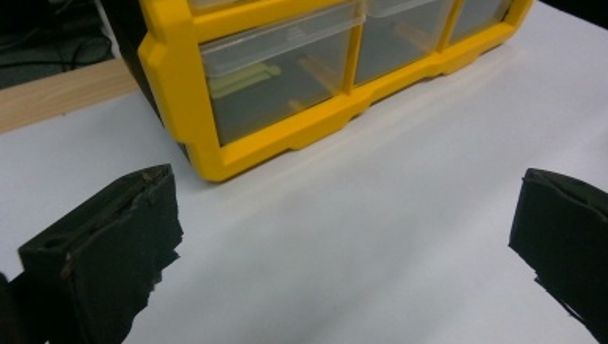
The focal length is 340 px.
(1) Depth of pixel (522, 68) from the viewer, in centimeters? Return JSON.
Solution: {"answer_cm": 36.1}
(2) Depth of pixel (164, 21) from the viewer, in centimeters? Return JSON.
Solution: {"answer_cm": 14.8}
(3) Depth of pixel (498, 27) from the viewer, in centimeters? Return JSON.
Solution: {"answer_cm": 36.9}
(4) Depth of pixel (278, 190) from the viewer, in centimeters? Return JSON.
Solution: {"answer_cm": 24.7}
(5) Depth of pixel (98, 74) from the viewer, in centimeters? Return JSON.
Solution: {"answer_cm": 35.0}
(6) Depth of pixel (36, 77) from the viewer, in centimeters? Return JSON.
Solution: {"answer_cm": 132.1}
